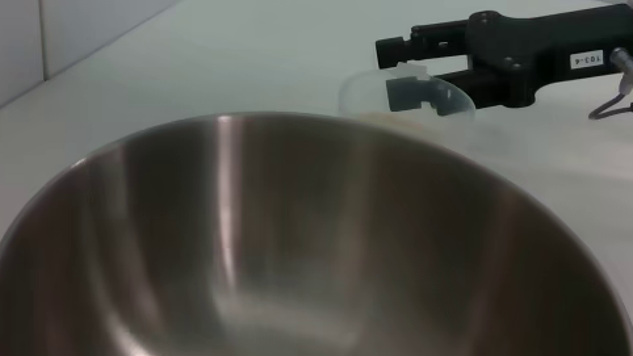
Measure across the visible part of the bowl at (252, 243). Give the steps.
True span ≈ 21.7 cm
Opposite edges: (1, 244), (581, 244)
Span in the image = 581 - 1 = 580 px
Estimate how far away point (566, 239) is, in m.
0.310
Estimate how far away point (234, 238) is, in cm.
39.2
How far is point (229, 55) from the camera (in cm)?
63.4
